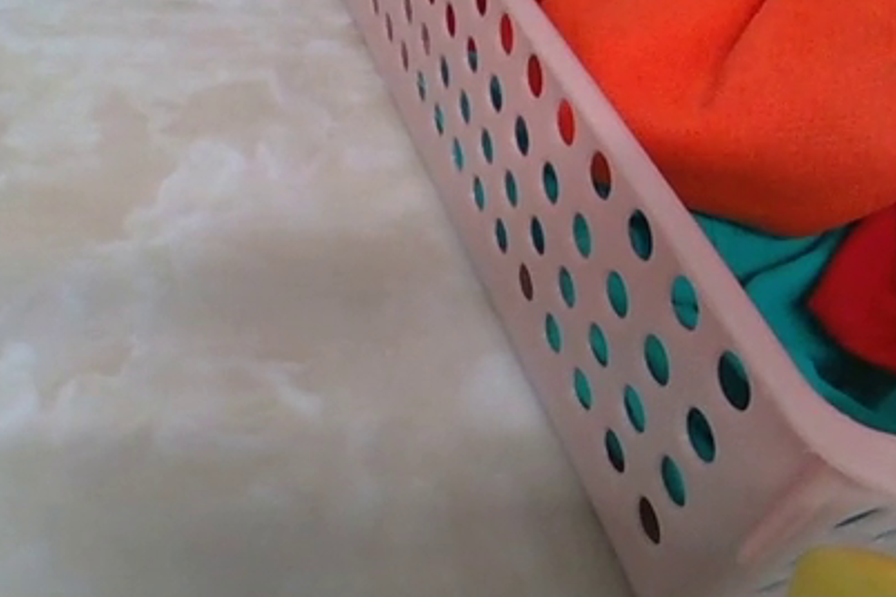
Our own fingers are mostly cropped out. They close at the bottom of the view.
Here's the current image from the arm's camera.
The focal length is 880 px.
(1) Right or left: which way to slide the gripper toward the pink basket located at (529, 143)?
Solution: Right.
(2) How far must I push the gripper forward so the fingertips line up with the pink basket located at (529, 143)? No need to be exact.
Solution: 10 centimetres.
